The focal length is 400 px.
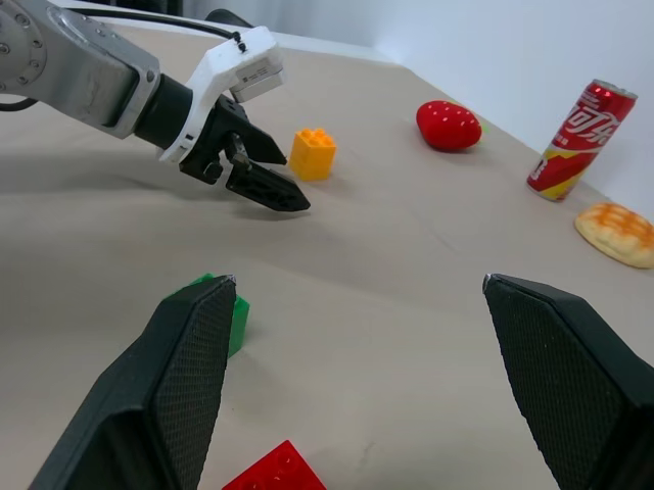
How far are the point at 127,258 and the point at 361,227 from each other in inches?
7.36

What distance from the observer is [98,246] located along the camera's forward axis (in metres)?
0.253

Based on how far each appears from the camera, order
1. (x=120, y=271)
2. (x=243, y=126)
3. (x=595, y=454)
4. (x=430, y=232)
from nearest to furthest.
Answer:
(x=595, y=454) → (x=120, y=271) → (x=243, y=126) → (x=430, y=232)

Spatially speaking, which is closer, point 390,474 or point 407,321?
point 390,474

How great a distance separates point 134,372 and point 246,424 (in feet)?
0.484

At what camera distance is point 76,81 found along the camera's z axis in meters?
0.235

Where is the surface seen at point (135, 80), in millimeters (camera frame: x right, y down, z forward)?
(-118, -104, 251)

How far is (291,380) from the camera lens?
218 millimetres

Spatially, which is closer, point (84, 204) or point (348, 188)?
point (84, 204)

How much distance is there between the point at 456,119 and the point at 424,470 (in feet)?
1.507

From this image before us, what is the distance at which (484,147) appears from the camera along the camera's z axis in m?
0.618

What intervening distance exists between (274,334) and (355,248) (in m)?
0.114

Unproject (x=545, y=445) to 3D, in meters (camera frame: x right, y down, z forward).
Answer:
(0.042, 0.038, 0.077)

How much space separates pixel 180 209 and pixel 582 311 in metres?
0.281

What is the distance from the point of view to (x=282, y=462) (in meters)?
0.145

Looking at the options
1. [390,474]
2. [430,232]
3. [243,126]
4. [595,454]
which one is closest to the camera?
[595,454]

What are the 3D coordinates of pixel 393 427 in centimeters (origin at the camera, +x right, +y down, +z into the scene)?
(3.7, 9.5, 21.1)

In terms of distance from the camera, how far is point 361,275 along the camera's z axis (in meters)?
0.302

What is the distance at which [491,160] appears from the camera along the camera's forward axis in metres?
0.580

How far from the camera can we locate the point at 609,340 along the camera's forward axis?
6.7 centimetres

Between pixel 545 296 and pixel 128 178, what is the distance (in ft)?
1.035

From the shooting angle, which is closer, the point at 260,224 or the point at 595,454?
the point at 595,454

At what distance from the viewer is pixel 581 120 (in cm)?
48.1
